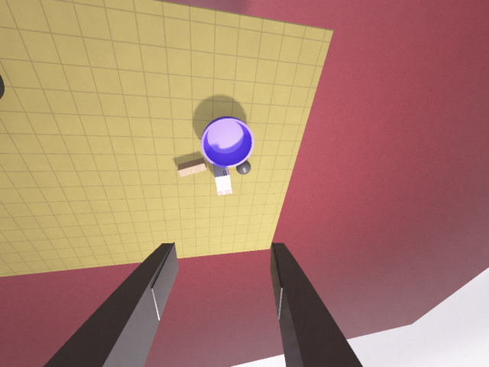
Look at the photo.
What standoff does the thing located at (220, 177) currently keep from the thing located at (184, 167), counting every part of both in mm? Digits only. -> 15
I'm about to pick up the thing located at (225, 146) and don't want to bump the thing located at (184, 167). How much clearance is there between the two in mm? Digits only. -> 17
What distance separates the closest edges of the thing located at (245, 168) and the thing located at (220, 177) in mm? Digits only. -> 21
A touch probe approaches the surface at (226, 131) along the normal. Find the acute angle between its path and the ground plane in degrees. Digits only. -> 90
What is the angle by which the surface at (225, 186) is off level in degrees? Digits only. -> 0
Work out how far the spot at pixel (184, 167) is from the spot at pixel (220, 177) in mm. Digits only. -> 86
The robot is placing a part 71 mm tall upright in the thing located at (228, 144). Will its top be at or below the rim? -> Nope
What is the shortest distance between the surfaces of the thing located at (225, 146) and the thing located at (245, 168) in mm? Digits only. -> 13
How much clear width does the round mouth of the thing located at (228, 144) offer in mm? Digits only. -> 97
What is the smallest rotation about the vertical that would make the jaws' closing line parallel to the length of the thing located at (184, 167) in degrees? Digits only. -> 11
